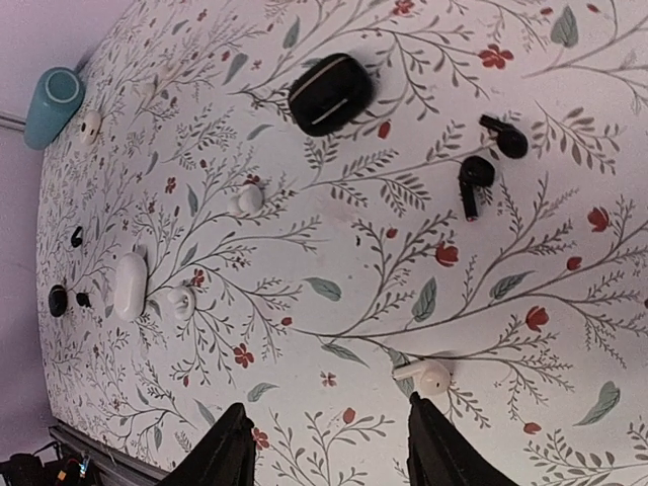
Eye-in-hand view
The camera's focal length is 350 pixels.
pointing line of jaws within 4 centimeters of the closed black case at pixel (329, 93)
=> no
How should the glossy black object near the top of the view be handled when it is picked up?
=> It should be gripped gently by its sides so that its smooth surface does not slip or become scratched.
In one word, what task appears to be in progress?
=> Sorting
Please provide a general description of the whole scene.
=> Several black and white earbuds, along with a glossy black case and a white rounded case, are scattered over a pale surface patterned with leafy branches and red flowers. A teal rounded object lies near the upper left edge. Two dark gripper fingers extend into view from the bottom.
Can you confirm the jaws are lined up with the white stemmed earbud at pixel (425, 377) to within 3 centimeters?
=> no
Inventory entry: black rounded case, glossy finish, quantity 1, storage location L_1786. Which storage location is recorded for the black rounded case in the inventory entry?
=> Location L_1786
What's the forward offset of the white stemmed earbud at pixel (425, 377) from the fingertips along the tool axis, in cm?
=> 4.8
